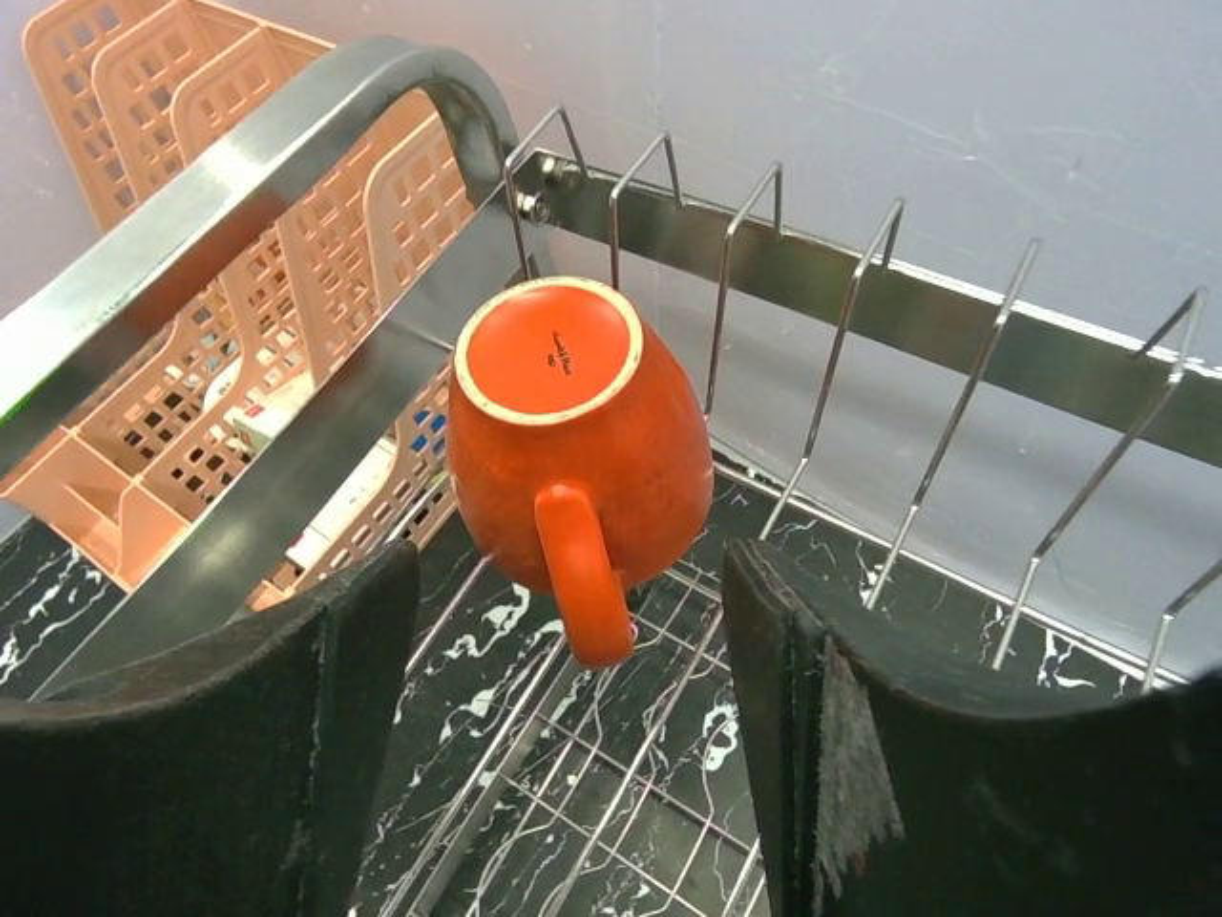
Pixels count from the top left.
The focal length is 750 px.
(1) Is the small orange mug small enough across to fit a 100 millimeters opening? Yes or no?
Solution: Yes.
(2) Say how far the organizer at x=146, y=81 is from the small orange mug at x=579, y=453. Answer in mm. Reply in plain English.
Solution: The distance separating the organizer at x=146, y=81 and the small orange mug at x=579, y=453 is roughly 512 millimeters.
(3) Depth estimate for the organizer at x=146, y=81, please. Answer in mm. Reply in plain English.
Solution: From where the picture was taken, the organizer at x=146, y=81 is about 483 millimeters away.
(4) Give me the depth of the small orange mug. Answer in mm. Reply in plain English.
Solution: The z-distance from the camera to the small orange mug is 146 millimeters.
